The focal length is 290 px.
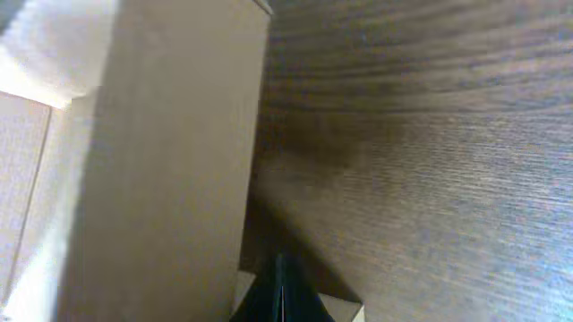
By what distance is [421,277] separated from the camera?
12.3 cm

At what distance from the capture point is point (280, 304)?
2.69 inches

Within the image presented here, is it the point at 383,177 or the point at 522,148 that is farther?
the point at 383,177

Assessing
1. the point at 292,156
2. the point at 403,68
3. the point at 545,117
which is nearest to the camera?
the point at 545,117

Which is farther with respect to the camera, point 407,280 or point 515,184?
point 407,280

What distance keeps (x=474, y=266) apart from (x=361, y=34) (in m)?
0.101

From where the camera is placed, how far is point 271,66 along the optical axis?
14.6cm

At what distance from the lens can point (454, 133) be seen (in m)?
0.104

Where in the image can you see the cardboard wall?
(170,153)

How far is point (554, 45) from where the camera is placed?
0.276ft

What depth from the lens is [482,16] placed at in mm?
92

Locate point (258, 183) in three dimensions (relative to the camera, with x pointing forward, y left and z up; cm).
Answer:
(16.9, 1.5, -1.4)

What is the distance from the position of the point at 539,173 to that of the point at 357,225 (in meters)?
0.070

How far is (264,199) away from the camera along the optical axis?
0.554 feet

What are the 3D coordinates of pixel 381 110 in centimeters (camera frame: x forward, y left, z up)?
(11.8, -4.0, 2.0)

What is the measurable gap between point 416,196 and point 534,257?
0.041 meters

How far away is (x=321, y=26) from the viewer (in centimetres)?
12.5

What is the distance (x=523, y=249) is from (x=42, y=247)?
256 millimetres
